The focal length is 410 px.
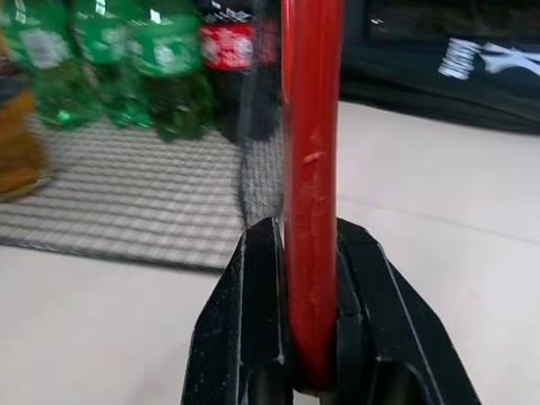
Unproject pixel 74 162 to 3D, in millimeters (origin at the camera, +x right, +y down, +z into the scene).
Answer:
(-169, -35, 343)

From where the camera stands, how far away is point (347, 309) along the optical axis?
0.210 ft

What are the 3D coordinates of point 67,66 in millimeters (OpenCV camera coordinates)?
(-180, -121, 348)

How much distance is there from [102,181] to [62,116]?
0.110m

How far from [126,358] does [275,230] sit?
137 mm

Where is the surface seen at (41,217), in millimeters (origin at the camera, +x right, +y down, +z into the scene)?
(-159, 11, 275)

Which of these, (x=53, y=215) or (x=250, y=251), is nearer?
(x=250, y=251)

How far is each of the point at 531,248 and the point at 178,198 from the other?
0.228 meters

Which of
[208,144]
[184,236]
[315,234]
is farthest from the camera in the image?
[208,144]

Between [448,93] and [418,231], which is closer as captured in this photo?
[418,231]

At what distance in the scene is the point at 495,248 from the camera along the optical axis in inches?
9.67

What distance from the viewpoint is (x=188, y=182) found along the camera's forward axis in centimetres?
31.2

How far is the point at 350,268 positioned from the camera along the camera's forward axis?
0.073 meters

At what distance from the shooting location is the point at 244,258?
0.244 ft

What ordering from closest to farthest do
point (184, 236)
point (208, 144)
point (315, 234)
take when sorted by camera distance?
point (315, 234)
point (184, 236)
point (208, 144)

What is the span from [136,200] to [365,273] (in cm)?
24.7

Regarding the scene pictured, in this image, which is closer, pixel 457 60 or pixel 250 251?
pixel 250 251

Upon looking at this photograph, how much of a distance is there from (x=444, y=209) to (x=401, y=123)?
14.7 centimetres

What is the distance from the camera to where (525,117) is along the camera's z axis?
1.188 feet

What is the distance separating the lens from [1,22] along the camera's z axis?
1.072 ft

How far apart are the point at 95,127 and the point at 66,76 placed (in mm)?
58

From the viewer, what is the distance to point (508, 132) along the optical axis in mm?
373

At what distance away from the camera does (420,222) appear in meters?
0.268
